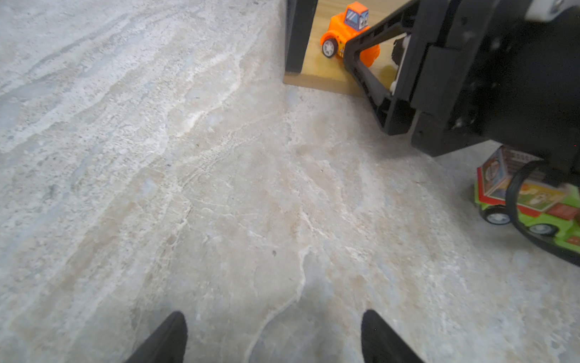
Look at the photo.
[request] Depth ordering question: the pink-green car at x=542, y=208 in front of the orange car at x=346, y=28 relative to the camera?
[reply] yes
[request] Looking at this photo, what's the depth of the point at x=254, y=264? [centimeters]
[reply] 12.1 cm
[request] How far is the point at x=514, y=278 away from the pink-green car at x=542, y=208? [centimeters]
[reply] 4.1 cm
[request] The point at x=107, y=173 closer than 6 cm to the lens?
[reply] no
